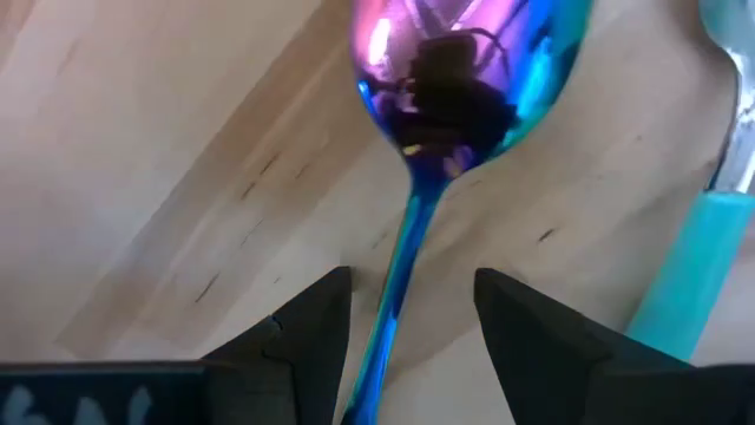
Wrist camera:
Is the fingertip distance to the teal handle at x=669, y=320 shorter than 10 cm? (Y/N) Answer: Y
